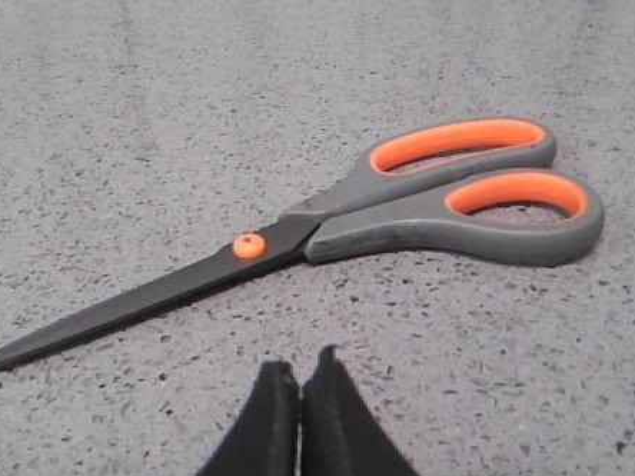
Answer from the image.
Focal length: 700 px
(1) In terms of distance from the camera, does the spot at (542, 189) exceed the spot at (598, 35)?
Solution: nope
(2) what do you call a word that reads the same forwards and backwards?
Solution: a palindrome
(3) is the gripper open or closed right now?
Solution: The gripper looks closed, with its two fingers almost touching.
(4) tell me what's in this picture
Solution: A pair of scissors with grey and orange handles and dark blades lies on a speckled grey surface, with dark gripper fingertips at the bottom edge.
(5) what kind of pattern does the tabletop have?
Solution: dark speckles on grey
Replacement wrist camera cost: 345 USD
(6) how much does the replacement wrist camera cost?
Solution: The replacement wrist camera costs 345 USD.
